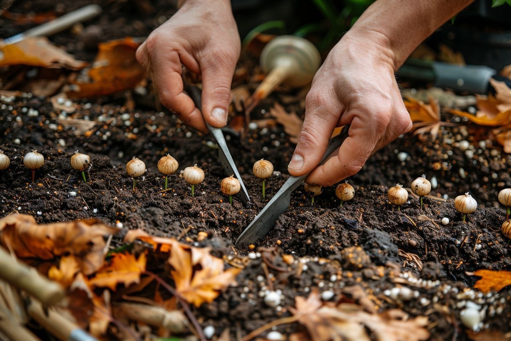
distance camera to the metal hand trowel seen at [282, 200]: 57.7 cm.
